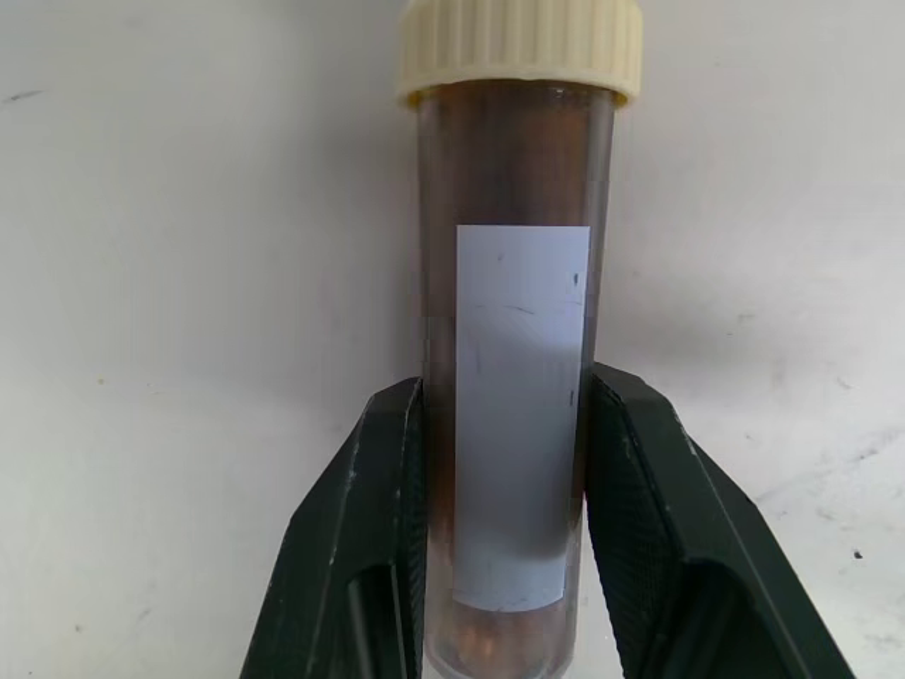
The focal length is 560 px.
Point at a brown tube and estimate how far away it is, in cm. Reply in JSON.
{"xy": [514, 152], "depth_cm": 7.0}
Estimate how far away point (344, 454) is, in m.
0.070
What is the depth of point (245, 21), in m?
0.099
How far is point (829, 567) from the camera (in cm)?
11.8
